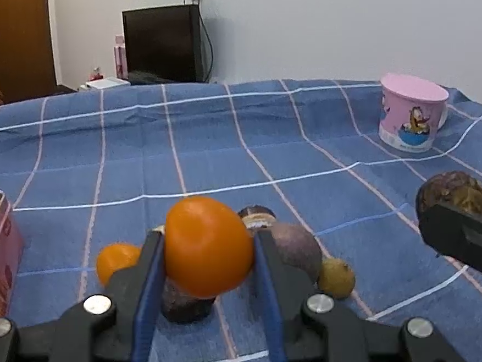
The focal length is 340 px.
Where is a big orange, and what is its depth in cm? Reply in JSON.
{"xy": [208, 242], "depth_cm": 10.8}
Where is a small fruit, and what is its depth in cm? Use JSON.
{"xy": [116, 257], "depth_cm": 19.9}
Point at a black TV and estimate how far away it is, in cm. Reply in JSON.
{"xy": [162, 38], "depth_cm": 181.2}
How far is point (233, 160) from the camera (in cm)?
38.7
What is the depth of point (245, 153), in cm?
40.4
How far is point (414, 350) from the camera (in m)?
0.056
